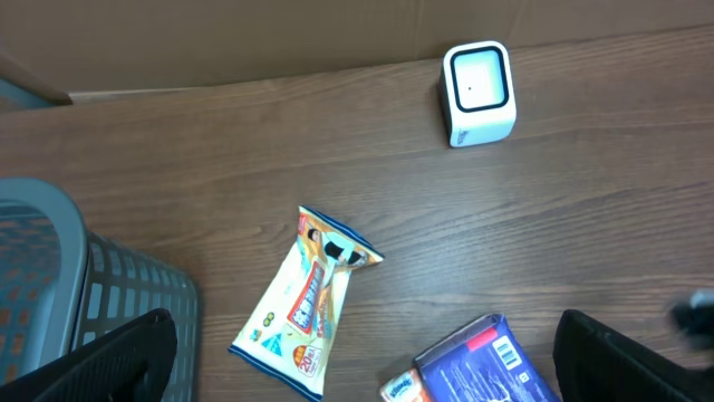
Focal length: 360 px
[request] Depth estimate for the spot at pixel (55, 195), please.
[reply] 266 mm
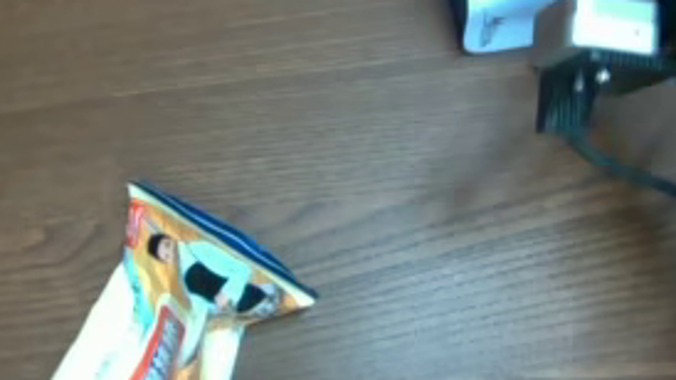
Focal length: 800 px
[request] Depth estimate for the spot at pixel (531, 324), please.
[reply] 513 mm
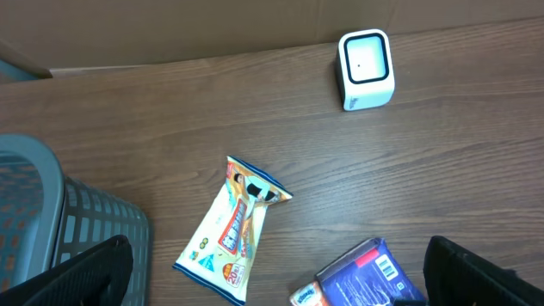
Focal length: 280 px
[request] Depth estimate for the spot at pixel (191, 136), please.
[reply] 567 mm
